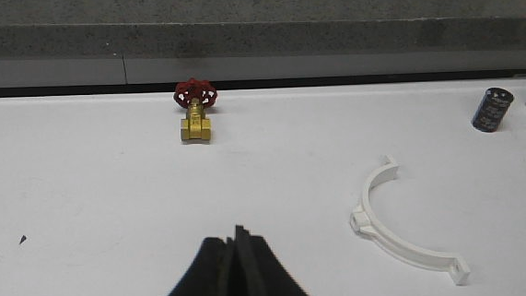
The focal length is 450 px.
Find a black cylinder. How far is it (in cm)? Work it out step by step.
Pixel: (496, 100)
Endpoints: (482, 130), (502, 89)
Span in pixels = √((502 − 482)² + (130 − 89)²) = 46 px
True span ≈ 5.1 cm
Depth = focal length × true span ÷ span in pixels = 450 × 5.1 ÷ 46 = 49.9 cm
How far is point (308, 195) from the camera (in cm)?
46.8
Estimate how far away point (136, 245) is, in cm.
41.6
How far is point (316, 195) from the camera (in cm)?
46.9
